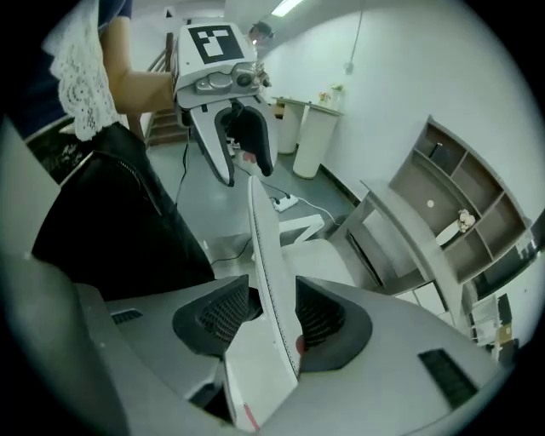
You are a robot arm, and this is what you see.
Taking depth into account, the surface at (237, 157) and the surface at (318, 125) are 976 mm apart.
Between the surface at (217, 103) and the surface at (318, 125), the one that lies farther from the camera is the surface at (318, 125).
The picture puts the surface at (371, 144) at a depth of 895 mm.
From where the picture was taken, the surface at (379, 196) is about 611 mm away.
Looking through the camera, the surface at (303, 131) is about 1122 mm away.
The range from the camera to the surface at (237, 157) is 1465 mm.
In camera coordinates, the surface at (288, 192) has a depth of 1164 mm.
